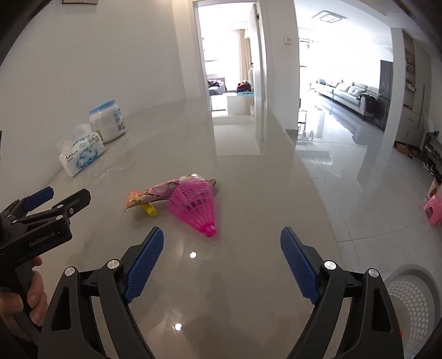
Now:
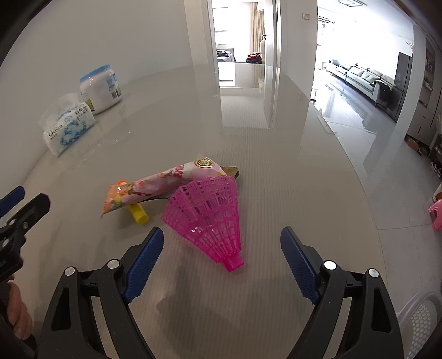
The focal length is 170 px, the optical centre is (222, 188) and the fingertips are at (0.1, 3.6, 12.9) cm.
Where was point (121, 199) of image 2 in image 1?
[139, 198]
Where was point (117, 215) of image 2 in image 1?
[135, 210]
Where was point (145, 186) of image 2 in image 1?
[155, 190]
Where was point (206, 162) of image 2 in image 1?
[194, 175]
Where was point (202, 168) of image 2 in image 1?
[191, 178]
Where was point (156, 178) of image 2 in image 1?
[163, 185]
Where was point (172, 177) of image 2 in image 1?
[173, 184]
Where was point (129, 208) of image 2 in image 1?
[143, 206]
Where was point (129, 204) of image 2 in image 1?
[144, 202]
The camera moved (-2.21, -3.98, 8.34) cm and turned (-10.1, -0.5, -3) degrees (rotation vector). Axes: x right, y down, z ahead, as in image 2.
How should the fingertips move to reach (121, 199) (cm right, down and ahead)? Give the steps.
Same point in image 1: (139, 198)
Lens distortion: significant, but it mostly cancels in the depth
Corrected for the turn = (139, 198) rotated by (10.1, 0.5, 3) degrees = (141, 164)
Disparity in y = 164 - 199 = -35 px
Pixels from centre = 164 - 188 = -24 px
Depth = (focal length * move down - pixels from centre * move ahead) / disparity = (170 * (-3.98) - (-24) * 8.34) / (-35) = (-676.6 - (-200.16)) / (-35) = -476.44 / (-35) = 13.6 cm
Right of the camera ≈ -9.2 cm
Down from the camera ≈ 1.0 cm
From the fingertips = (right, down, depth) - fingertips = (-9.2, 1.0, 13.6) - (0.1, 3.6, 12.9) = (-9.3, -2.6, 0.7) cm
Between the fingers? no
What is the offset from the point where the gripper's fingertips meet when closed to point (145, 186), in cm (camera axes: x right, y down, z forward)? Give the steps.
Same point in image 1: (155, 190)
Lens distortion: small
Corrected for the turn = (155, 190) rotated by (10.1, 0.5, 3) degrees = (156, 156)
Disparity in y = 156 - 186 = -30 px
Pixels from centre = 156 - 188 = -32 px
Depth = (focal length * move down - pixels from centre * move ahead) / disparity = (170 * (-3.98) - (-32) * 8.34) / (-30) = (-676.6 - (-266.88)) / (-30) = -409.72 / (-30) = 13.7 cm
Right of the camera ≈ -6.7 cm
Down from the camera ≈ -0.1 cm
From the fingertips = (right, down, depth) - fingertips = (-6.7, -0.1, 13.7) - (0.1, 3.6, 12.9) = (-6.8, -3.7, 0.8) cm
Between the fingers? no
